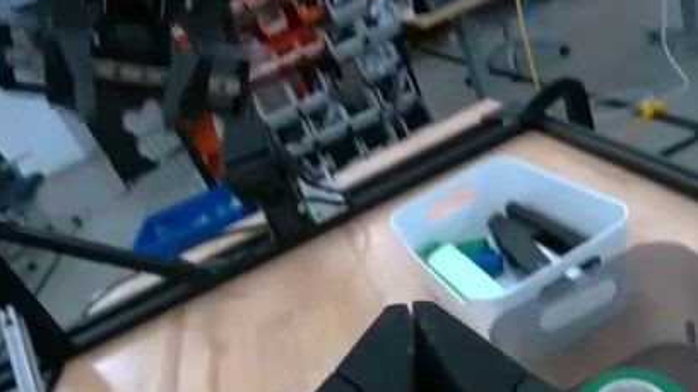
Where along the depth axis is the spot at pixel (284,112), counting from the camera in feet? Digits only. 8
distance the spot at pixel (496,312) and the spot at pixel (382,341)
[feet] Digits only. 1
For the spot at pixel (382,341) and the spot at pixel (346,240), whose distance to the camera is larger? spot at pixel (346,240)
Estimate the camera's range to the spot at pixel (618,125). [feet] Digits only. 9
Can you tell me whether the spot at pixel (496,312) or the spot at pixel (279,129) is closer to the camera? spot at pixel (496,312)
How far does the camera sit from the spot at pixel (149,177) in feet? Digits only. 14
